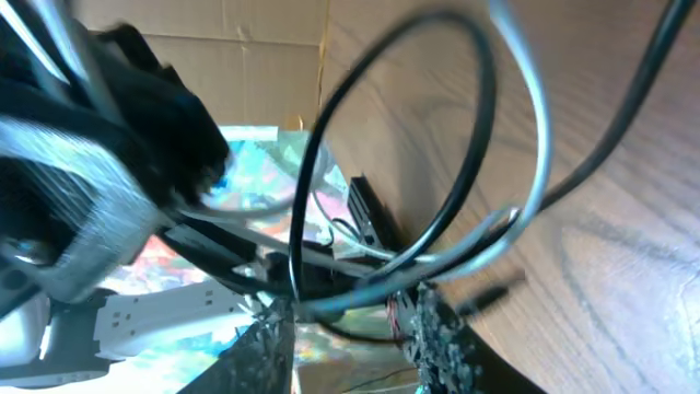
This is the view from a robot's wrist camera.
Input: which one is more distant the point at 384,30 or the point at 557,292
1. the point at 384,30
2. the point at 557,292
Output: 1
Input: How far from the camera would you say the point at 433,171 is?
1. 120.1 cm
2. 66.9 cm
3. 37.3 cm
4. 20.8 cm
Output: 3
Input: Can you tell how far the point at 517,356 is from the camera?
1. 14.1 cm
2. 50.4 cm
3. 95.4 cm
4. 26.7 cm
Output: 4
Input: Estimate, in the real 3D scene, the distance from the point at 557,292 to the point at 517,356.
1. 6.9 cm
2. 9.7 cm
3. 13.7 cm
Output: 1
